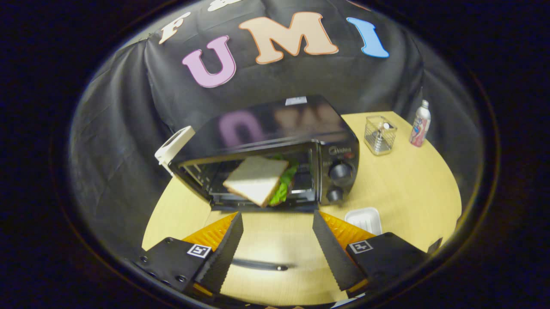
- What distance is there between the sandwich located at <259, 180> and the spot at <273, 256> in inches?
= 7.4
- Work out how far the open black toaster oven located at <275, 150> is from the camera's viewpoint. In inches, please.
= 7.1
